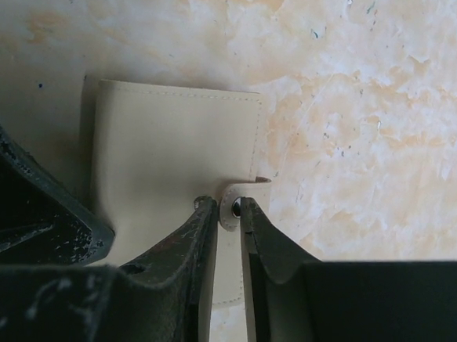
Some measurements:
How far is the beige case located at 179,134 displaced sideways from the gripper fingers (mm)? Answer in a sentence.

Centering the tool tip on the beige case located at 179,134 calls for a sideways translation of 20 millimetres left.

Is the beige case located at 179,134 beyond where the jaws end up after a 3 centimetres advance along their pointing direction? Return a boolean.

False

